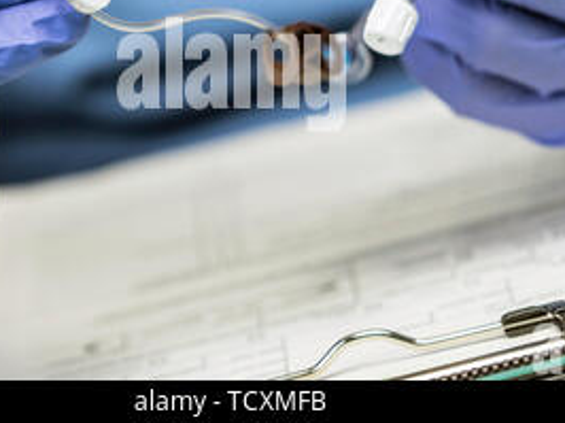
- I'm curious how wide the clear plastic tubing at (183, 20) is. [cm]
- Approx. 0.3 cm.
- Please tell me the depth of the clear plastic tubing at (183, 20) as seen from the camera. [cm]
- Approx. 47.6 cm.
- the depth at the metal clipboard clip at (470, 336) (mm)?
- Approx. 440 mm.
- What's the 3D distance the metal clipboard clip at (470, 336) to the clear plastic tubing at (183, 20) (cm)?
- Approx. 12.9 cm.
